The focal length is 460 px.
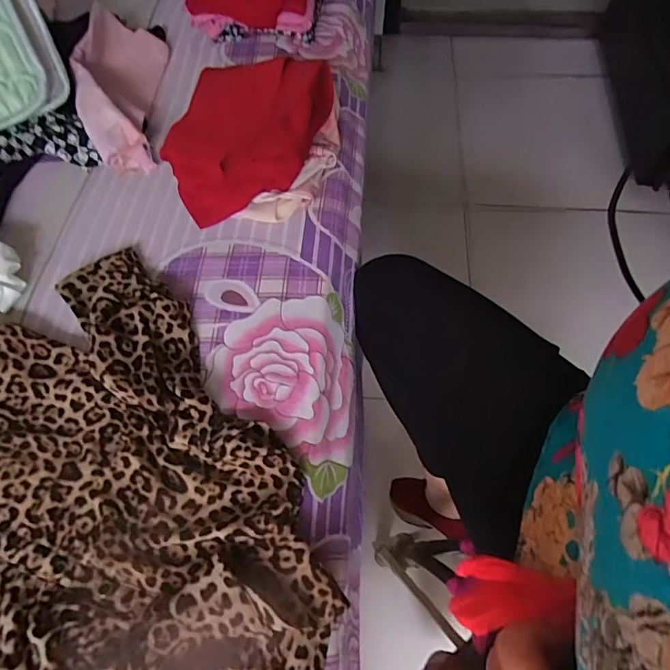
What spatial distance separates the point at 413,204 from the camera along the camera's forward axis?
4.658 feet

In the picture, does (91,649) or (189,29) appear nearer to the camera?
(91,649)

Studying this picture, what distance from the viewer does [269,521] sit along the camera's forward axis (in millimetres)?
401

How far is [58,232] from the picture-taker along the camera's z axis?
23.44 inches

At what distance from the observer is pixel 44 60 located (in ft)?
1.936

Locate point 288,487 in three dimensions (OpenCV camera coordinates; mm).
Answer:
(-42, 140, 425)

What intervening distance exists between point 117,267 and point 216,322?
139mm

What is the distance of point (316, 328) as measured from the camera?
20.68 inches

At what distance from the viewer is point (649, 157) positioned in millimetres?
1288

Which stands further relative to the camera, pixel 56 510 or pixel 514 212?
pixel 514 212

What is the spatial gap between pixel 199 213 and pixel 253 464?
1.074ft

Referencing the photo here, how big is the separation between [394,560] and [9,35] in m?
0.879

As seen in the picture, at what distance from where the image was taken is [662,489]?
0.162 m

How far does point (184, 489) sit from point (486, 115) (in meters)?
1.674

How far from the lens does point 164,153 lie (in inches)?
22.37

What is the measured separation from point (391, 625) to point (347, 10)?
1097 millimetres

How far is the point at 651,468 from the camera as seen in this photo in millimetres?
169

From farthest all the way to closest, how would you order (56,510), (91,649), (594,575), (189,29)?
1. (189,29)
2. (56,510)
3. (91,649)
4. (594,575)

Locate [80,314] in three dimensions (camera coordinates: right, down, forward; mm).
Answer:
(-285, -23, 520)

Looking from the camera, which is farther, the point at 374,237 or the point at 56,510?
the point at 374,237

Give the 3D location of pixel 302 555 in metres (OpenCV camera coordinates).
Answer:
(-0.028, 0.192, 0.404)

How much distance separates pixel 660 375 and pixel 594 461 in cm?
4.7

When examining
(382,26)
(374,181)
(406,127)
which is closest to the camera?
(374,181)
